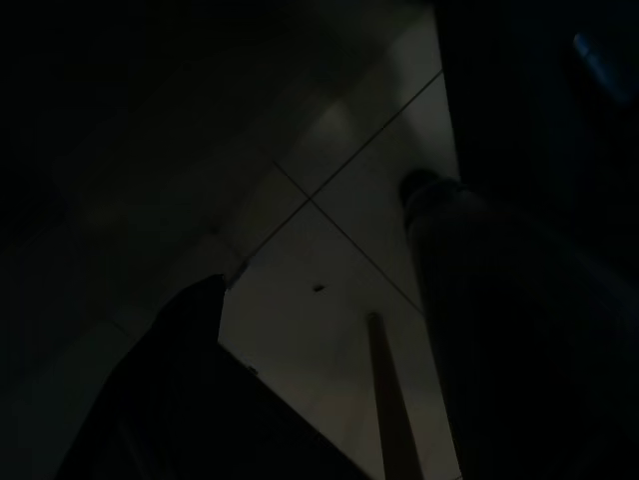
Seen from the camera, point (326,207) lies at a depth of 62 cm.
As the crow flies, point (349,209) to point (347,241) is 5 cm.
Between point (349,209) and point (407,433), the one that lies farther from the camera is point (349,209).
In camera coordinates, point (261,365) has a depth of 70 cm.
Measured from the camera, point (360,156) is 58 cm away.
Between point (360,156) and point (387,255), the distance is 16 cm.
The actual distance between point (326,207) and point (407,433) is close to 33 cm.
